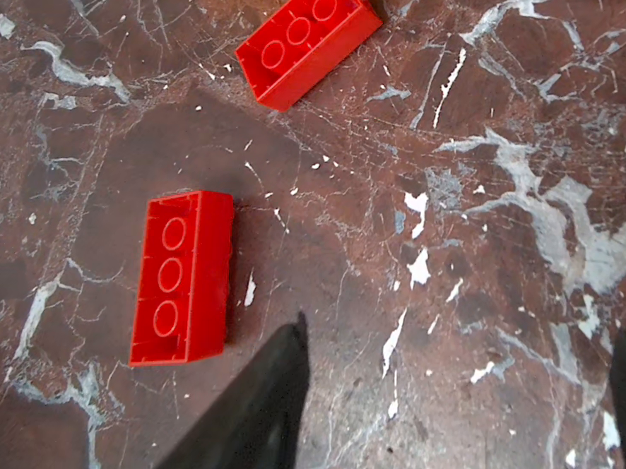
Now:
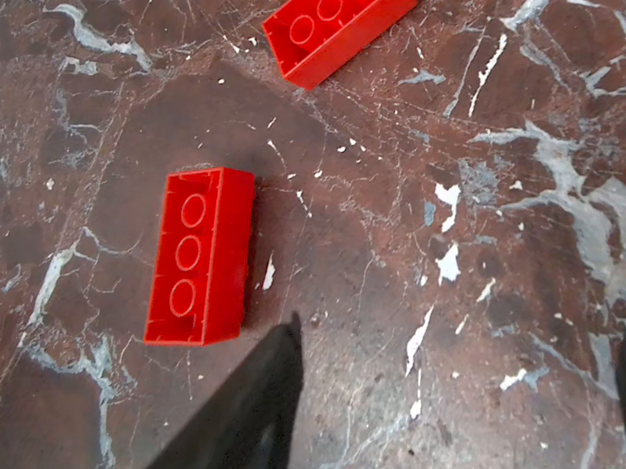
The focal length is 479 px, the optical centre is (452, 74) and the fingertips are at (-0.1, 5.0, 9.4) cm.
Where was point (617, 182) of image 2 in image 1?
[571, 180]
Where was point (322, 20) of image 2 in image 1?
[292, 44]
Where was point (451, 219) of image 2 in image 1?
[420, 225]
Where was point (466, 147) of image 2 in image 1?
[432, 157]
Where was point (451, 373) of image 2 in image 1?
[425, 372]
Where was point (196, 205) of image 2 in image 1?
[176, 228]
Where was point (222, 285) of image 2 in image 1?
[204, 304]
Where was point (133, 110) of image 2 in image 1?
[113, 141]
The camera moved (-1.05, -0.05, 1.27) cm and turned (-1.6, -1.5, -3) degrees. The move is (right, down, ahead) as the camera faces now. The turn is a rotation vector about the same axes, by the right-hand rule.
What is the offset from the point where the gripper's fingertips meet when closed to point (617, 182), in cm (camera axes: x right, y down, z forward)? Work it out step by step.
Same point in image 1: (571, 180)
Lens distortion: small
With the camera's turn undone = (571, 180) rotated by (1.6, 1.5, 3) degrees = (578, 173)
Parallax in x = 578 − 617 = -39 px
Pixels from centre = 578 − 452 = 126 px
Depth = (focal length × move right − pixels from centre × move ahead) / parallax = (479 × (-1.05) − 126 × 1.27) / (-39) = (-502.95 − 160.02) / (-39) = -662.97 / (-39) = 17.0 cm
Right of the camera ≈ 5.9 cm
Down from the camera ≈ 3.6 cm
From the fingertips = (right, down, depth) − fingertips = (5.9, 3.6, 17.0) − (-0.1, 5.0, 9.4) = (6.0, -1.4, 7.6) cm
Would closing now pinch that exact spot? no
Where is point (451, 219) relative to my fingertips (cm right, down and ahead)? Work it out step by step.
Same point in image 1: (420, 225)
Lens distortion: small
With the camera's turn undone = (420, 225) rotated by (1.6, 1.5, 3) degrees = (425, 209)
Parallax in x = 425 − 451 = -26 px
Pixels from centre = 425 − 452 = -27 px
Depth = (focal length × move right − pixels from centre × move ahead) / parallax = (479 × (-1.05) − (-27) × 1.27) / (-26) = (-502.95 − (-34.29)) / (-26) = -468.66 / (-26) = 18.0 cm
Right of the camera ≈ -0.1 cm
Down from the camera ≈ 5.1 cm
From the fingertips = (right, down, depth) − fingertips = (-0.1, 5.1, 18.0) − (-0.1, 5.0, 9.4) = (0.0, 0.1, 8.6) cm
Would closing now pinch that exact spot? no
